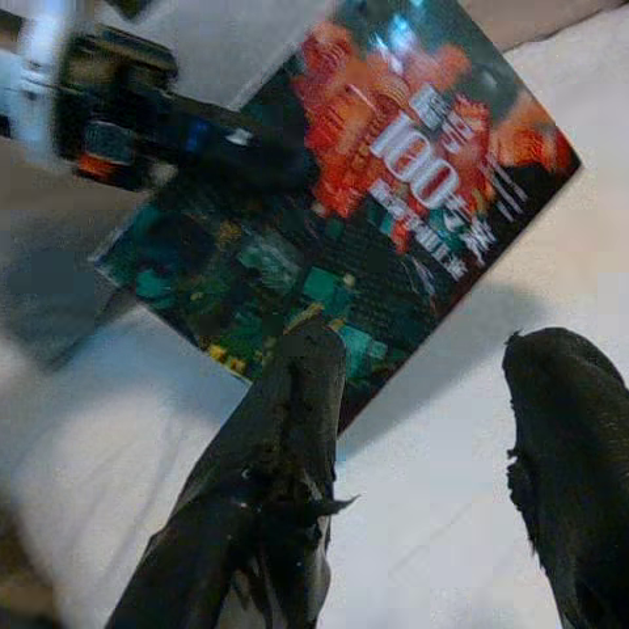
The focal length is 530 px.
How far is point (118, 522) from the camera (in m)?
0.301
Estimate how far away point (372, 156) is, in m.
0.264
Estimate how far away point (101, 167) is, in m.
0.227
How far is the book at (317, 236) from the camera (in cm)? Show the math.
Physical span ≈ 20.9 cm
Opposite edges: (210, 354), (492, 45)
Span in the image = √((492 − 210)² + (354 − 45)²) = 418 px
Distance = focal length × physical span ÷ span in the image = 530 × 20.9 ÷ 418 = 26.5 cm
